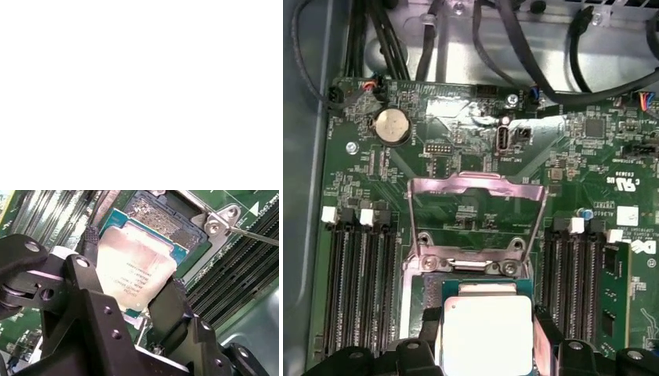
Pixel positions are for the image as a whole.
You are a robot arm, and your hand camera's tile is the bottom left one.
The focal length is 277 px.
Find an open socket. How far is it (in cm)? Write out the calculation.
Position in the image: (165, 217)
Edge pixels: (130, 198), (200, 244)
Size in pixels = sqrt((200 - 130)**2 + (244 - 198)**2) = 84 px
Actual size ~ 5.1 cm
Depth = focal length * actual size / size in pixels = 277 * 5.1 / 84 = 16.8 cm
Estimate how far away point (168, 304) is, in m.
0.140
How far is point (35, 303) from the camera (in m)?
0.104
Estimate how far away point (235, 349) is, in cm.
11.4
